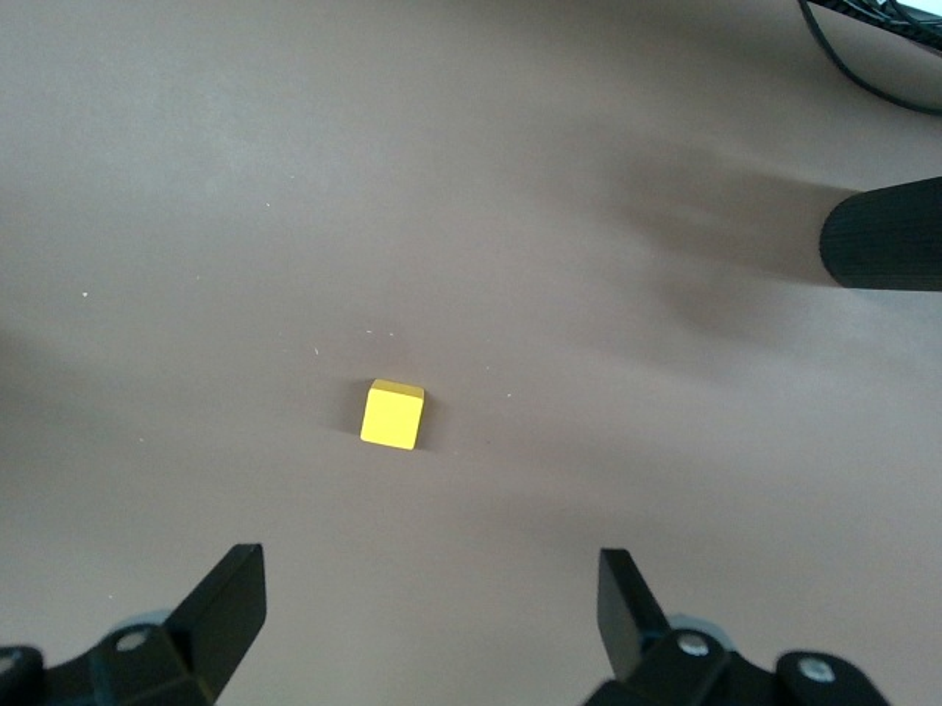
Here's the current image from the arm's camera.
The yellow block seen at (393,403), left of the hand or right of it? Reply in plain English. Going by the photo, left.
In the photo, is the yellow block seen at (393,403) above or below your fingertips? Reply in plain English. In the photo, the yellow block seen at (393,403) is above the fingertips.
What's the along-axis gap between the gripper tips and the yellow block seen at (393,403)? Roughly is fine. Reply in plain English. Around 14 in forward.
